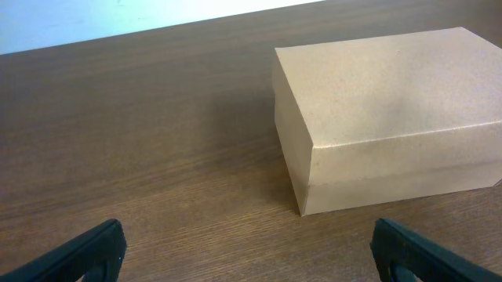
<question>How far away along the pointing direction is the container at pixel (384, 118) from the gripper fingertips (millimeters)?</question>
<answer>92 millimeters.</answer>
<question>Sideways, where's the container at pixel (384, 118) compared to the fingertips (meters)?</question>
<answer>Right: 0.092 meters.</answer>
